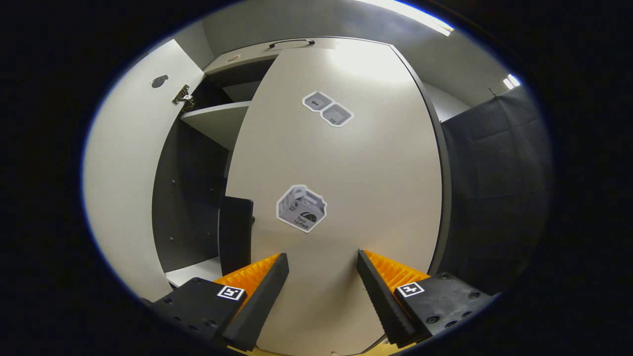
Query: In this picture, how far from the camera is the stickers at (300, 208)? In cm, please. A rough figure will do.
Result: 14 centimetres.
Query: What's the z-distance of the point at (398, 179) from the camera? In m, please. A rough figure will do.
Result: 0.15 metres.
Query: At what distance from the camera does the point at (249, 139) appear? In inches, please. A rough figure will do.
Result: 6 inches.
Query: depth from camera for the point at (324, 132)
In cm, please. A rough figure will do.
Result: 16 centimetres.
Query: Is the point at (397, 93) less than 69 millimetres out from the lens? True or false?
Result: False.
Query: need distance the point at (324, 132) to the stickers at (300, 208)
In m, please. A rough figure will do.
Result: 0.09 metres.
